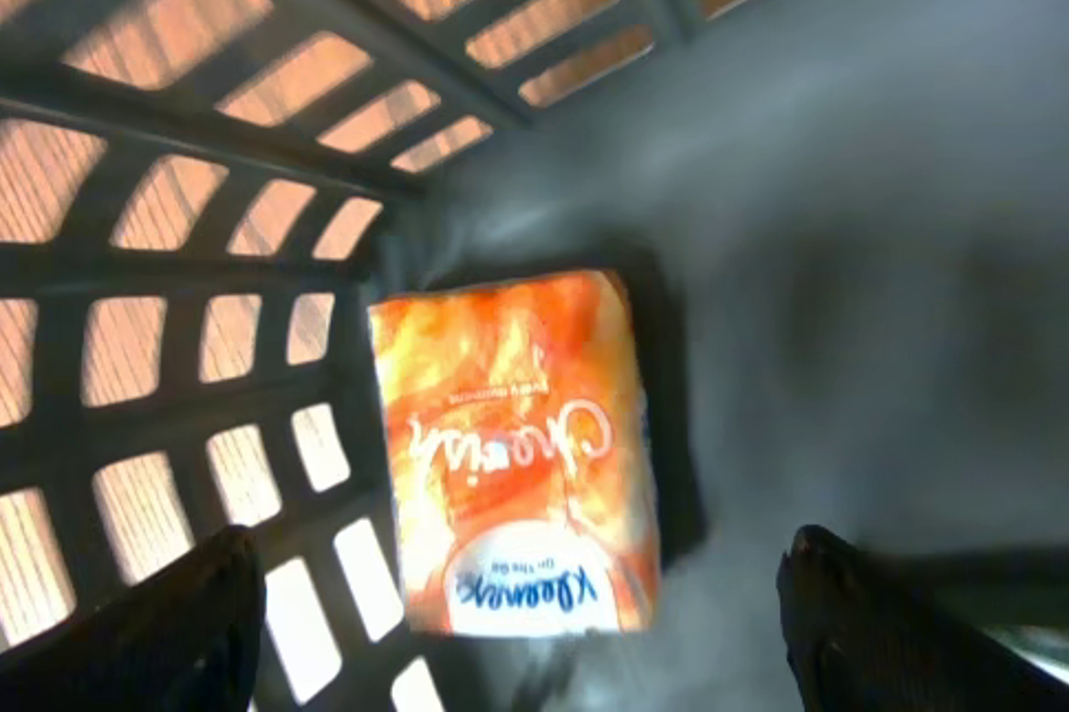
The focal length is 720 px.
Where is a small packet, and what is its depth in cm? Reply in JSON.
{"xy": [503, 358], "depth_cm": 14.6}
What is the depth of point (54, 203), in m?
0.104
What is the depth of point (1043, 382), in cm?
13.6
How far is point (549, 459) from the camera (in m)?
0.145
